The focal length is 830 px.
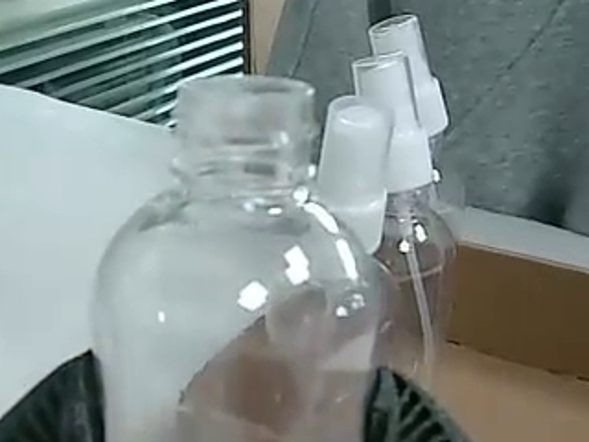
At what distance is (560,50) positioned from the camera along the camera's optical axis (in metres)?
0.471

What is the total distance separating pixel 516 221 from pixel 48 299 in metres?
0.287

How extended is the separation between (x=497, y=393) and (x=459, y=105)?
0.219 meters

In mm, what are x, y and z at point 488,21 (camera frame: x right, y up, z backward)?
(110, 113, -487)

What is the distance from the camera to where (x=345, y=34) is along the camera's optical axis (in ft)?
1.783

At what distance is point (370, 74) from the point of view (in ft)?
0.868

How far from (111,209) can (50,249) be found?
58 mm

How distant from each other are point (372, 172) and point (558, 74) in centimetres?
28.1

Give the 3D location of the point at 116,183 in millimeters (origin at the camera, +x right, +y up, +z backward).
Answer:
(-112, 24, -522)

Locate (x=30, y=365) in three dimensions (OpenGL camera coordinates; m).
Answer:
(-0.117, -0.064, -0.359)

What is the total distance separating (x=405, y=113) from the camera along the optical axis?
26.6 centimetres

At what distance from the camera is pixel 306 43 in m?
0.567

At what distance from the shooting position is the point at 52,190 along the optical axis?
51.0 centimetres

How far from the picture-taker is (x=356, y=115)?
23.0 cm

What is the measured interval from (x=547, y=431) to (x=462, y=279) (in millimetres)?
75

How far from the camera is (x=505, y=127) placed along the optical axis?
1.676 ft

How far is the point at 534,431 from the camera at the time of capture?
0.339 meters

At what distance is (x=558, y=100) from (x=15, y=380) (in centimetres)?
33.1
